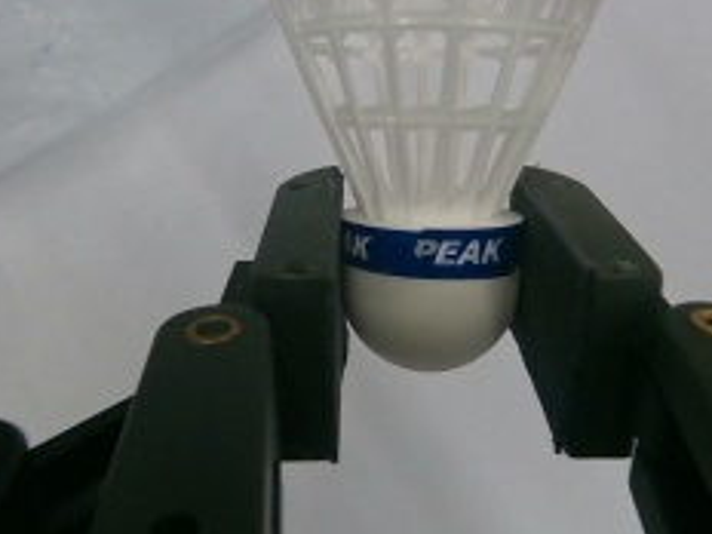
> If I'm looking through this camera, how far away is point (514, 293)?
About 9.4 cm.
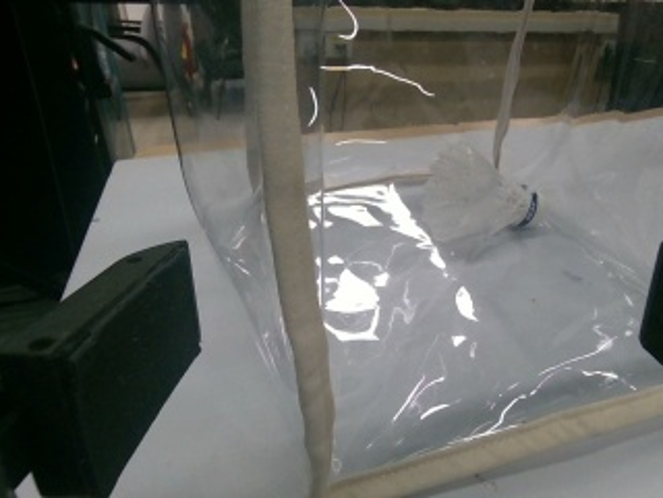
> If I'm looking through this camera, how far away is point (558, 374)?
About 18.9 cm.
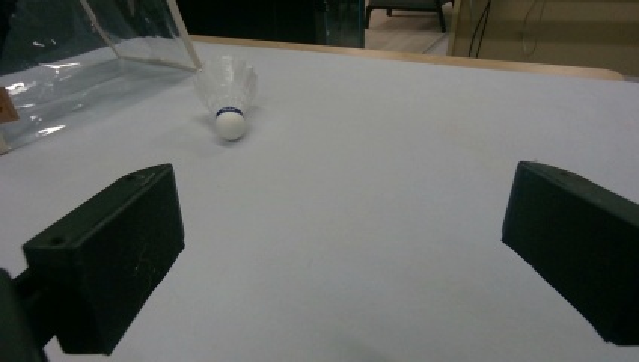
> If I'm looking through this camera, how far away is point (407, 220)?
About 19.9 cm.
